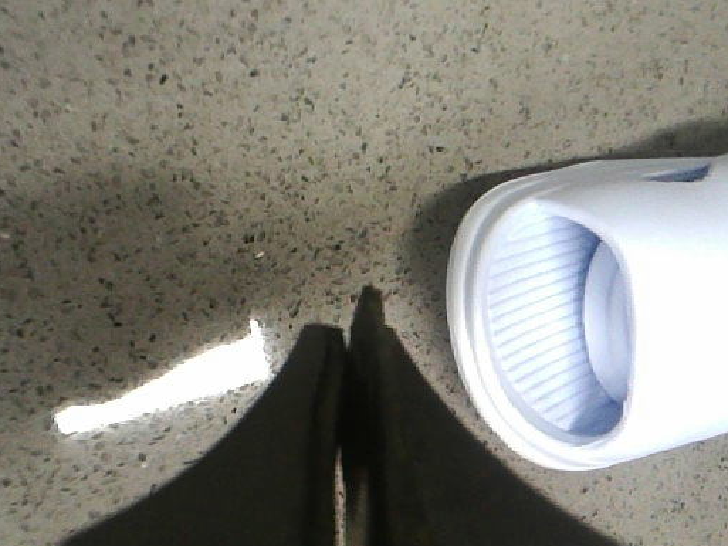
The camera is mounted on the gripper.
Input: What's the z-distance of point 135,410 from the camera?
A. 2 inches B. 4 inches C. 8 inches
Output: C.
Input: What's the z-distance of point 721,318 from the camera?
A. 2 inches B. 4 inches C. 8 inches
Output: C.
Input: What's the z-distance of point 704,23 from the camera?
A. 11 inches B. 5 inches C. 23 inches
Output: A.
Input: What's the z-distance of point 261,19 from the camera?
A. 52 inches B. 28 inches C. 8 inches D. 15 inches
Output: C.
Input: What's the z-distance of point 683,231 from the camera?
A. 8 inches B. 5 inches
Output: A.
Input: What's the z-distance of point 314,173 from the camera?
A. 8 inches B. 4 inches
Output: A.
